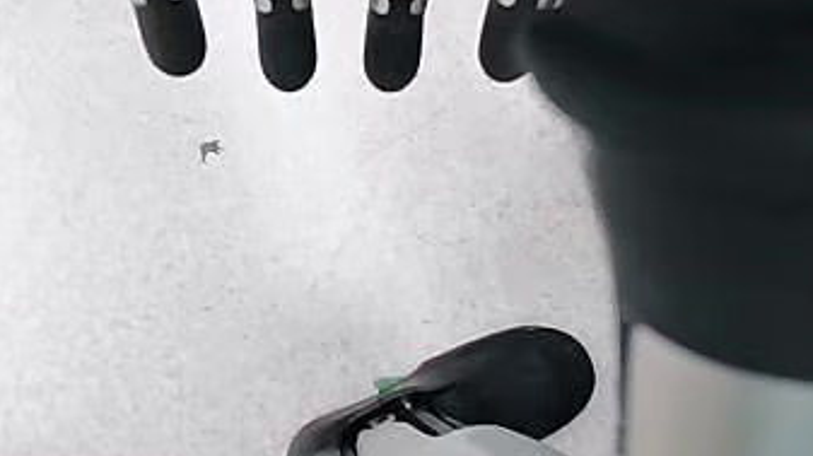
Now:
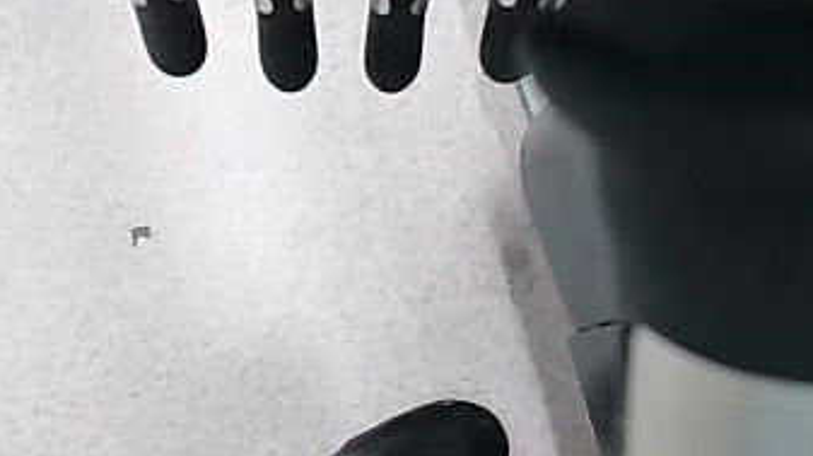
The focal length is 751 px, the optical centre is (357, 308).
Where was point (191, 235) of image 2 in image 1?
[259, 149]
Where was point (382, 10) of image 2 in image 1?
on the gripper
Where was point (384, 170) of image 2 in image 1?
[458, 77]
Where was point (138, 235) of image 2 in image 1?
[207, 150]
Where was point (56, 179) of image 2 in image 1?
[127, 94]
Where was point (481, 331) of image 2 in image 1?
[560, 245]
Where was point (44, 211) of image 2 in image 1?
[116, 126]
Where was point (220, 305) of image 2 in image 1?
[290, 219]
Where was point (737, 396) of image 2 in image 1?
on the gripper
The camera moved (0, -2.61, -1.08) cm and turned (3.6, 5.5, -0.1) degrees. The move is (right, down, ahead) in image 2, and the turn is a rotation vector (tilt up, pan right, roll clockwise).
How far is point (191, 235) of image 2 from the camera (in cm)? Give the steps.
Match in image 1: (259, 149)
Lens distortion: small
With the camera's turn undone = (259, 149) rotated by (-3.6, -5.5, 0.1) degrees = (186, 195)
Parallax in y = 195 − 235 = -40 px
Pixels from centre = 195 − 308 = -113 px
Depth = (focal length × move down − pixels from centre × move ahead) / parallax = (751 × (-2.61) − (-113) × (-1.08)) / (-40) = (-1960.11 − 122.04) / (-40) = -2082.15 / (-40) = 52.1 cm
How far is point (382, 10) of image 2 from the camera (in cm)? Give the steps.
Match in image 1: it moves with the camera, so can't triangulate
Estimated depth ≈ 18.5 cm
